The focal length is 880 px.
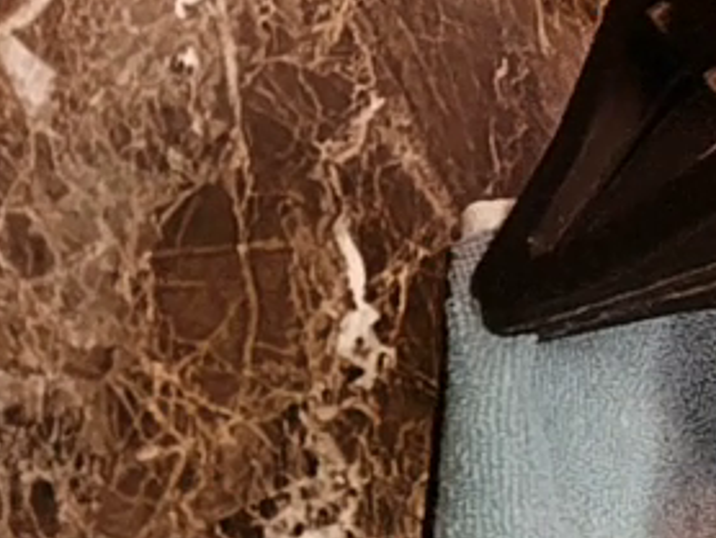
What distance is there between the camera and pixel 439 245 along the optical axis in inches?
7.16

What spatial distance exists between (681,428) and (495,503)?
0.06 meters

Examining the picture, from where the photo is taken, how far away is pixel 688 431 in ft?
0.60

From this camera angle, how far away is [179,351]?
0.454 feet

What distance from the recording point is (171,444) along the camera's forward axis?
132mm

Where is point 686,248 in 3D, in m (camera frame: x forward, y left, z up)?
(0.132, -0.051, 0.004)

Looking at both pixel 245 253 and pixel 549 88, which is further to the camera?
pixel 549 88

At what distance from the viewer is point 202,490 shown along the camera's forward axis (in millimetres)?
132

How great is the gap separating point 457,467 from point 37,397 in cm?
7.3

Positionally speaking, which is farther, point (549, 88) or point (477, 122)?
point (549, 88)

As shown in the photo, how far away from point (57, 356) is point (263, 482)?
0.128 ft

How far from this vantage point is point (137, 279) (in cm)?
13.8

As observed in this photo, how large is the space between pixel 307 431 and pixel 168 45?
2.97 inches

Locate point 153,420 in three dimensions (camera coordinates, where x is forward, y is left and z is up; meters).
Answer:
(0.131, 0.031, -0.023)

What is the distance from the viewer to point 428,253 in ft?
0.59

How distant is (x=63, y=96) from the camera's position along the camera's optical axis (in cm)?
14.2

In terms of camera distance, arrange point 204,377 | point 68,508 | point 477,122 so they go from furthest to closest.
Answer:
point 477,122 > point 204,377 > point 68,508

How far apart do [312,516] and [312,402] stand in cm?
2.0

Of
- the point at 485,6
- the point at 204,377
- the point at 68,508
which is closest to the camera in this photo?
the point at 68,508

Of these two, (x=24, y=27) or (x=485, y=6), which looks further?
(x=485, y=6)

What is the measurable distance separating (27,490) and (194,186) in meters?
0.06

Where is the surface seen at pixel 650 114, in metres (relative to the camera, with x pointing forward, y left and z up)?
(0.159, -0.055, 0.030)

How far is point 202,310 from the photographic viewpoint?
144mm
